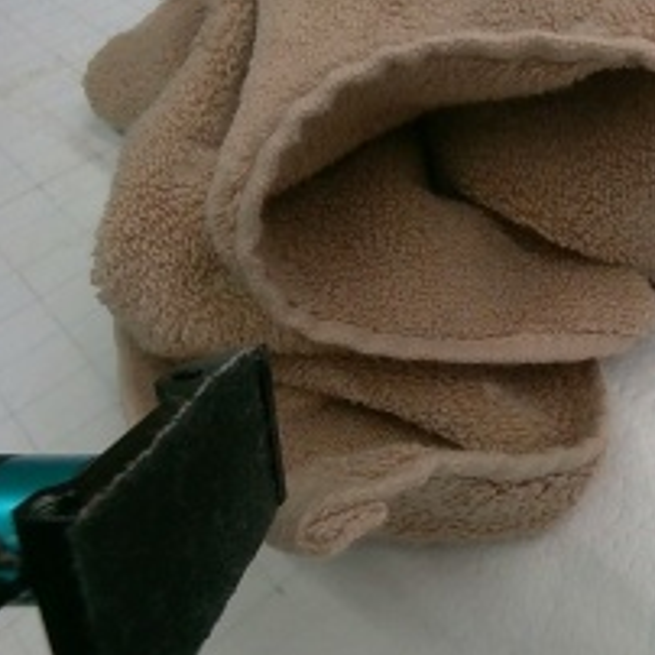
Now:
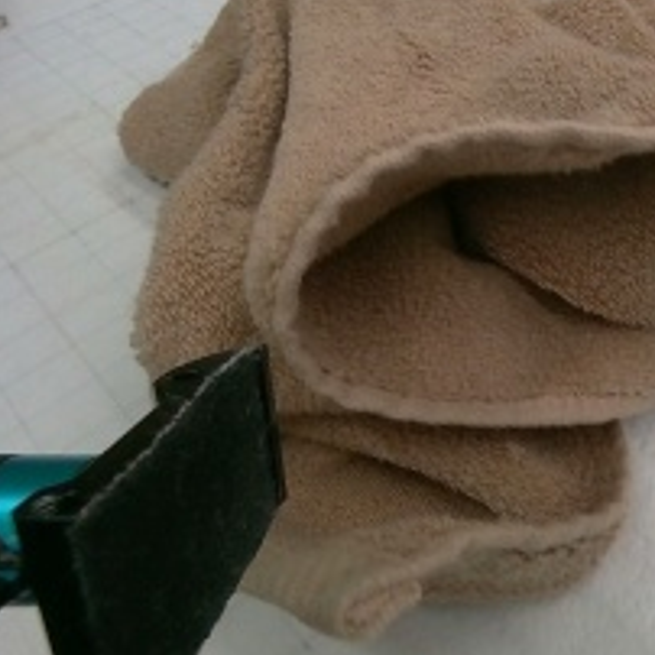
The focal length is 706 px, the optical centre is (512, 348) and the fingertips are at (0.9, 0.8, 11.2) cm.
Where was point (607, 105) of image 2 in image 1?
[581, 23]
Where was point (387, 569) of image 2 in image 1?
[352, 488]
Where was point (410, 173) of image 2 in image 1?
[376, 92]
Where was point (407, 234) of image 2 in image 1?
[378, 170]
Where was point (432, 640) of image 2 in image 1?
[408, 581]
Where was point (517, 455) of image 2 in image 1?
[492, 395]
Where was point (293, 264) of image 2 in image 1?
[254, 184]
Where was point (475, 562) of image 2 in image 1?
[446, 493]
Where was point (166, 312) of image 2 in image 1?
[127, 247]
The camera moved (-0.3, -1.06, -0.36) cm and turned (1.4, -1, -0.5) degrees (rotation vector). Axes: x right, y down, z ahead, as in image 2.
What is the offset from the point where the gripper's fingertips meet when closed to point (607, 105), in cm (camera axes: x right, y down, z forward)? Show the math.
In image 1: (581, 23)
Lens distortion: small
With the camera's turn undone = (581, 23) rotated by (-1.4, 1, 0.5) degrees = (595, 44)
Parallax in y = 44 - 105 = -61 px
Pixels from centre = 44 - 348 = -304 px
Depth = (focal length × move down - pixels from centre × move ahead) / parallax = (706 × (-1.06) - (-304) × (-0.36)) / (-61) = (-748.36 - 109.44) / (-61) = -857.8 / (-61) = 14.1 cm
Right of the camera = (x - centre x) × depth / focal length = (607 - 512) × 14.1 / 706 = 1.9 cm
Down from the camera = (y - centre y) × depth / focal length = (105 - 348) × 14.1 / 706 = -4.9 cm
Offset = (right, down, depth) - fingertips = (1.9, -4.9, 14.1) - (0.9, 0.8, 11.2) = (1.0, -5.7, 2.9) cm
Between the fingers? no
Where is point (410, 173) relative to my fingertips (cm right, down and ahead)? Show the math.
In image 1: (376, 92)
Lens distortion: small
With the camera's turn undone = (376, 92) rotated by (-1.4, 1, 0.5) degrees = (392, 111)
Parallax in y = 111 - 173 = -62 px
Pixels from centre = 111 - 348 = -237 px
Depth = (focal length × move down - pixels from centre × move ahead) / parallax = (706 × (-1.06) - (-237) × (-0.36)) / (-62) = (-748.36 - 85.32) / (-62) = -833.68 / (-62) = 13.4 cm
Right of the camera = (x - centre x) × depth / focal length = (410 - 512) × 13.4 / 706 = -1.9 cm
Down from the camera = (y - centre y) × depth / focal length = (173 - 348) × 13.4 / 706 = -3.3 cm
Offset = (right, down, depth) - fingertips = (-1.9, -3.3, 13.4) - (0.9, 0.8, 11.2) = (-2.8, -4.1, 2.2) cm
Between the fingers? no
